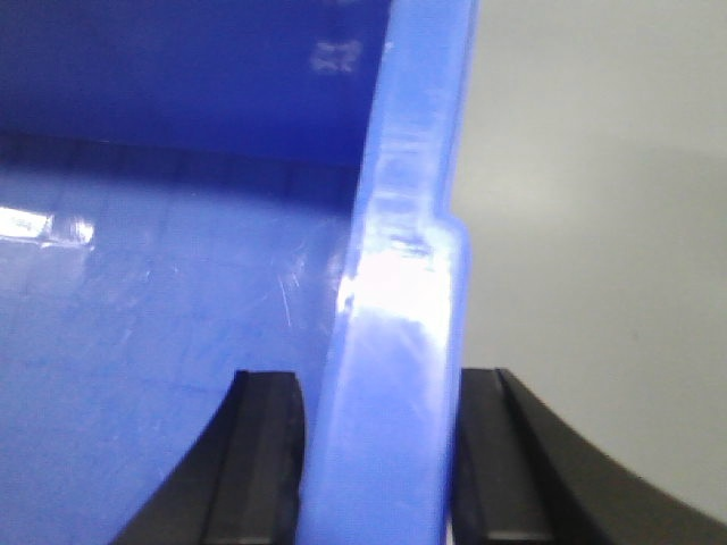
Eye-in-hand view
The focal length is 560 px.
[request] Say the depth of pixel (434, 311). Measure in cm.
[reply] 10.9cm
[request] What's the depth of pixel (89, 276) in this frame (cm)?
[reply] 28.9cm
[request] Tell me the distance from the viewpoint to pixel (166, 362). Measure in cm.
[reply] 27.1cm
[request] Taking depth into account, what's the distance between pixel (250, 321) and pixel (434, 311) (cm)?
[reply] 17.9cm
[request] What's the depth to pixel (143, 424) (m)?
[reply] 0.262m
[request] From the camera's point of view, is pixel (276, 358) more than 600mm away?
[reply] No
